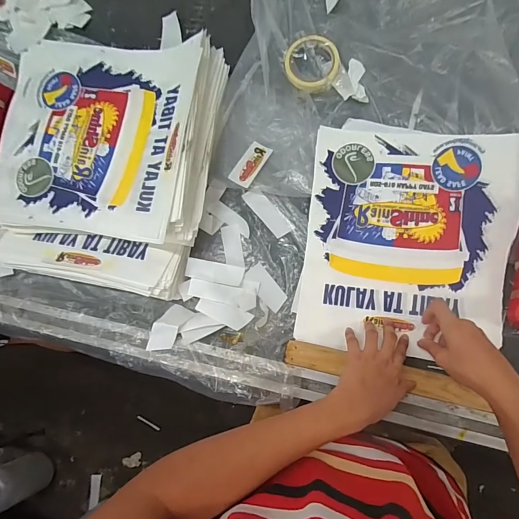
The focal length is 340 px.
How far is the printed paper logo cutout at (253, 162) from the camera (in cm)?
61.2
